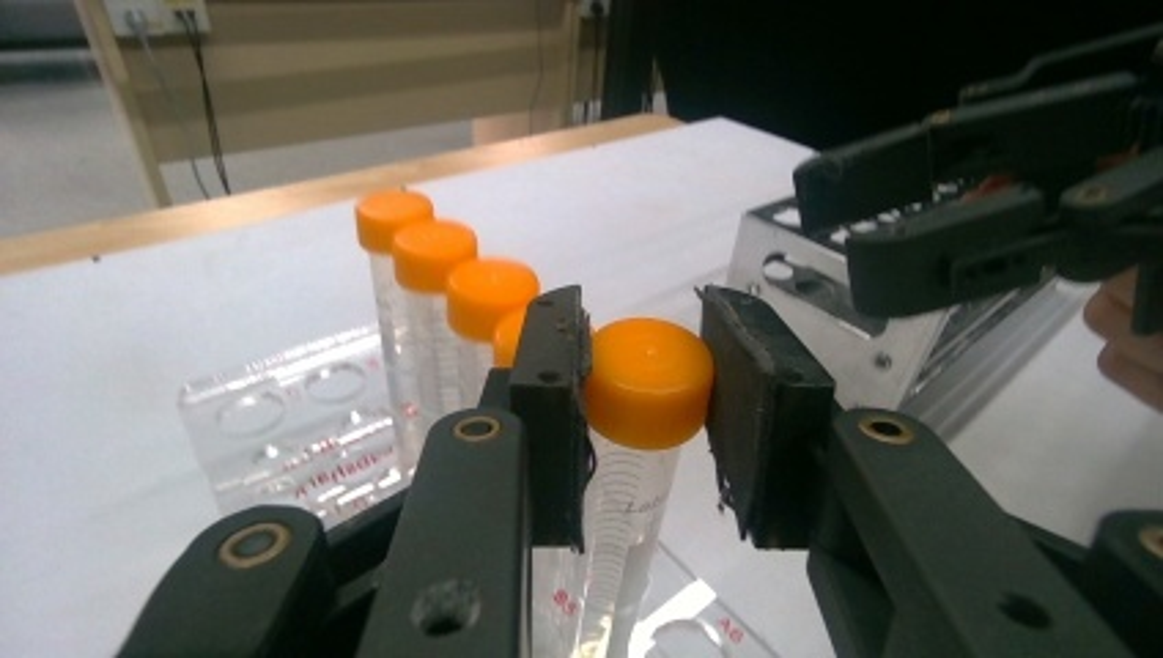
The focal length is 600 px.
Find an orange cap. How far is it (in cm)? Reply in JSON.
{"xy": [648, 385], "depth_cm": 8.7}
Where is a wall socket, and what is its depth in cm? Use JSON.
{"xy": [168, 26], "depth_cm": 123.8}
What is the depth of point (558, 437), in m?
0.075
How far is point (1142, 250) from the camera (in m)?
0.121
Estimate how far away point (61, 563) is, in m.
0.198
